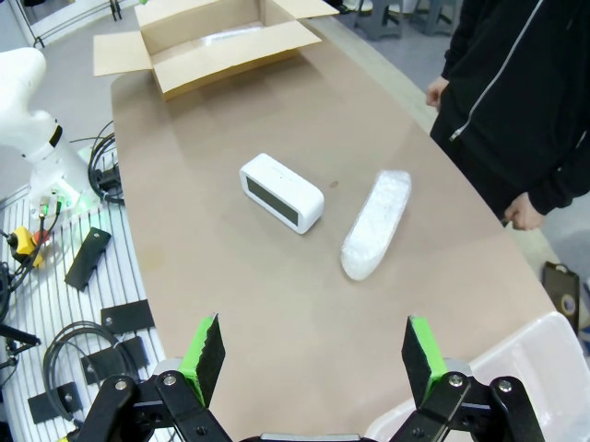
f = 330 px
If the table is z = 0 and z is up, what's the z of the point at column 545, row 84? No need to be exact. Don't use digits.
Two hundred millimetres.
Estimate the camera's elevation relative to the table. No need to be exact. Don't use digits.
Four hundred sixty-five millimetres.
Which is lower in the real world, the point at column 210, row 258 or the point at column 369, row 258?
The point at column 210, row 258.
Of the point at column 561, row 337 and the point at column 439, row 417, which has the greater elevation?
The point at column 439, row 417.
